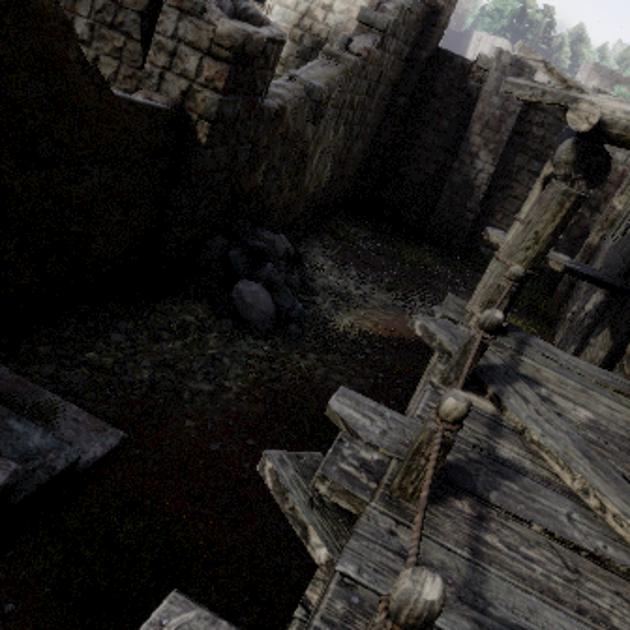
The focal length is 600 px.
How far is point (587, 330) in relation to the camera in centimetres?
1086

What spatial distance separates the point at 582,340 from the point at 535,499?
7713 millimetres

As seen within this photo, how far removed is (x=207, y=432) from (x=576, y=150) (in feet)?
17.6

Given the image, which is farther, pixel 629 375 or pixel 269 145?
pixel 269 145

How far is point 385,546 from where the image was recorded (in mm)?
3498

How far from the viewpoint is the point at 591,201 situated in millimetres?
17748

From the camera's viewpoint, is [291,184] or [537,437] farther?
[291,184]

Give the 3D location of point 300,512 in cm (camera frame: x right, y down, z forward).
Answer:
(-5, 118, 396)

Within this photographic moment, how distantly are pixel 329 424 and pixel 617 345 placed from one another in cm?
427

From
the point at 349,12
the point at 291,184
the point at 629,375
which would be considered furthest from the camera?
the point at 349,12

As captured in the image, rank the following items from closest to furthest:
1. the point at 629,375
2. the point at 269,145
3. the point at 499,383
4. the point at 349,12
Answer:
the point at 499,383
the point at 629,375
the point at 269,145
the point at 349,12

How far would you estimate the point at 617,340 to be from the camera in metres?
8.29

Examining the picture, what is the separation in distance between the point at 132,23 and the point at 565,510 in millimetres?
9101

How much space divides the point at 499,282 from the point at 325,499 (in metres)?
3.28

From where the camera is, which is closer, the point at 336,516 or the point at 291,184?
the point at 336,516

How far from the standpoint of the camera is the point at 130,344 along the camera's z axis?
8.79m

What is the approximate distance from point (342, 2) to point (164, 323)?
40.5ft

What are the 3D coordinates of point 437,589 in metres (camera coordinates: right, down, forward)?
(0.46, 0.98, 2.29)

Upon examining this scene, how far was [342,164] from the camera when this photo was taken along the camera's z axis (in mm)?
16193

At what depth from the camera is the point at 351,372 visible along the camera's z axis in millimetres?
9958

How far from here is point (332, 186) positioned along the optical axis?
53.9ft

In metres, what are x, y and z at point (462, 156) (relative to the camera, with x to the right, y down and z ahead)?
(4.68, -5.02, 18.01)

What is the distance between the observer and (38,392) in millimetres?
7259
